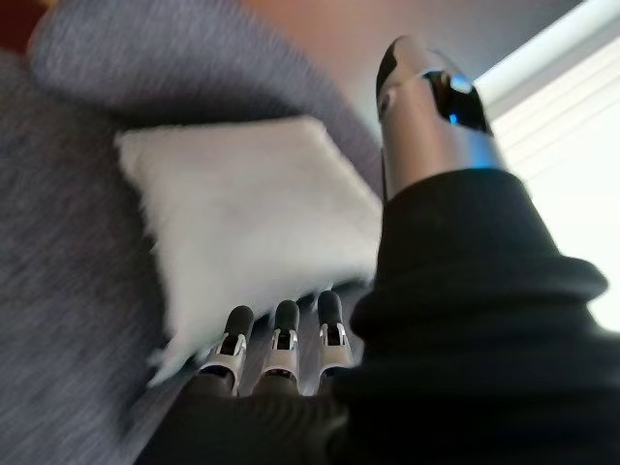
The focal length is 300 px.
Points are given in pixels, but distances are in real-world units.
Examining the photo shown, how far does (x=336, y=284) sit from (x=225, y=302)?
6.47 inches

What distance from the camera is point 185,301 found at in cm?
36.6

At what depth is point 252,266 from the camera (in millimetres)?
383

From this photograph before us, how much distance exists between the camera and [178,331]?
36.0 centimetres

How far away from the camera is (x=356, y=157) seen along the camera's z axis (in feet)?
2.298

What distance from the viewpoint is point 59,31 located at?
43.6cm

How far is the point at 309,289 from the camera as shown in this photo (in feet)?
1.381

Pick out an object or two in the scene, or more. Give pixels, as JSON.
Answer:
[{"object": "cushion", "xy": [242, 212]}]

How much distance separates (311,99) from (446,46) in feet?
1.226

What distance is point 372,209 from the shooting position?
0.452 metres

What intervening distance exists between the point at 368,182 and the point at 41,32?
2.027 feet

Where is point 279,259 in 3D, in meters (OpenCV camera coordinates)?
(-0.032, 0.030, 0.395)

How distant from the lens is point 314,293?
429 millimetres

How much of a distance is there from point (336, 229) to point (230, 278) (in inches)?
6.35

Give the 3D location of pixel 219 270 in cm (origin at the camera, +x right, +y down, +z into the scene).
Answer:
(-10.6, 4.3, 37.6)
